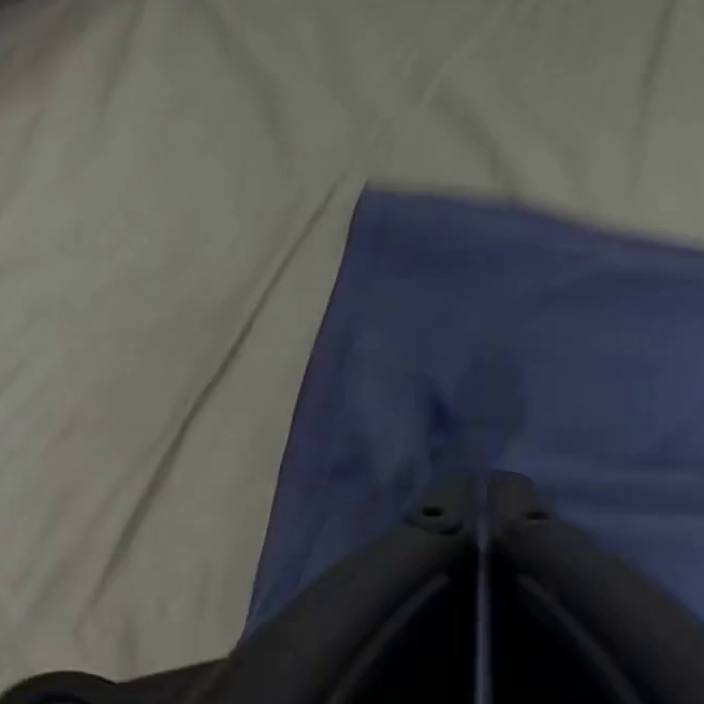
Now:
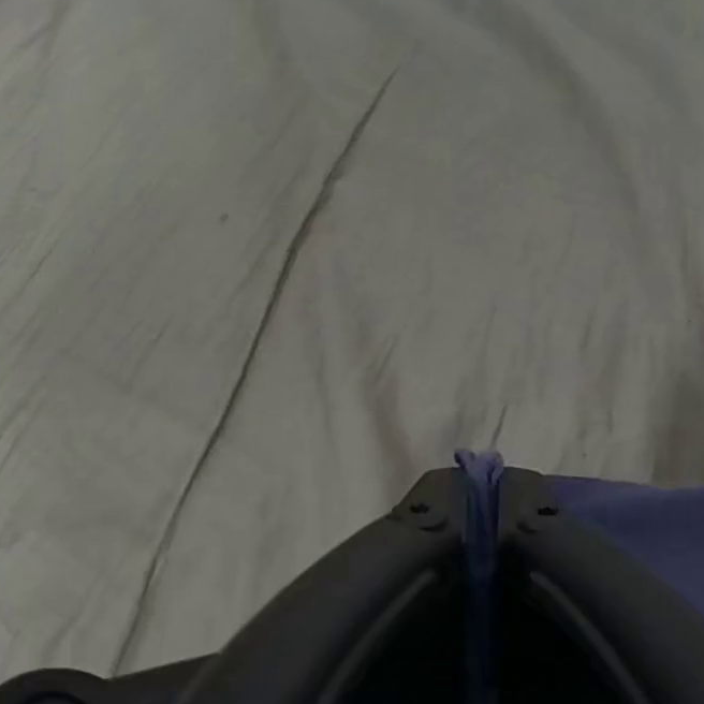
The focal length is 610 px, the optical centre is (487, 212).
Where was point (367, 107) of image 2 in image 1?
[345, 170]
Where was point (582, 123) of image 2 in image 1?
[503, 185]
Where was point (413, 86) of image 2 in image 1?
[380, 156]
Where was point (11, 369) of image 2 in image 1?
[72, 335]
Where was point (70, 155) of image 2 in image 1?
[121, 192]
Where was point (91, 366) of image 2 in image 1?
[135, 334]
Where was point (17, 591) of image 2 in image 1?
[60, 486]
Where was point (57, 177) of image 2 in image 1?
[111, 207]
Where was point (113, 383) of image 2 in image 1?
[151, 345]
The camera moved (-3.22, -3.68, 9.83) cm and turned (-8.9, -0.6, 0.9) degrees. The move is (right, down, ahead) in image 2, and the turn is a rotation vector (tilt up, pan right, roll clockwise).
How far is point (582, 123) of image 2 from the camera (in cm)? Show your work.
Same point in image 1: (503, 185)
Lens distortion: small
Corrected for the turn = (503, 185) rotated by (8.9, 0.6, -0.9) degrees = (509, 88)
Parallax in x = 509 - 582 = -73 px
Pixels from centre = 509 - 487 = 22 px
Depth = (focal length · move right - pixels from centre · move ahead) / parallax = (610 · (-3.22) - 22 · 9.83) / (-73) = (-1964.2 - 216.26) / (-73) = -2180.46 / (-73) = 29.9 cm
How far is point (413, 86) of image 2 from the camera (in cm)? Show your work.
Same point in image 1: (380, 156)
Lens distortion: small
Corrected for the turn = (380, 156) rotated by (8.9, 0.6, -0.9) degrees = (382, 60)
Parallax in x = 382 - 413 = -31 px
Pixels from centre = 382 - 487 = -105 px
Depth = (focal length · move right - pixels from centre · move ahead) / parallax = (610 · (-3.22) - (-105) · 9.83) / (-31) = (-1964.2 - (-1032.15)) / (-31) = -932.05 / (-31) = 30.1 cm
